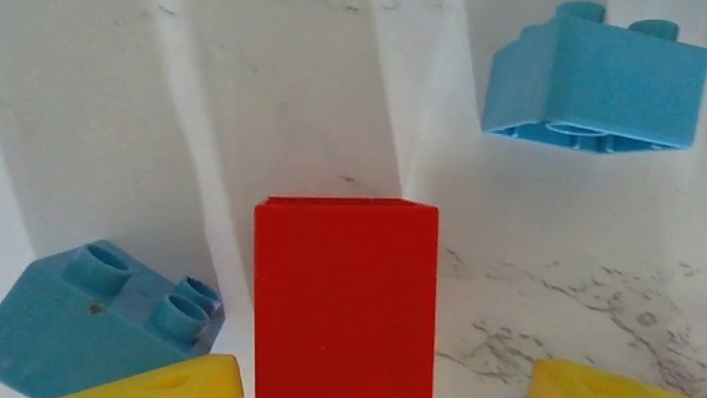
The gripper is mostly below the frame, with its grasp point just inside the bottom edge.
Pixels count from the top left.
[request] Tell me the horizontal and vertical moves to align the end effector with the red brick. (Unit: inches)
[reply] 0.3 to the left and 0.6 up
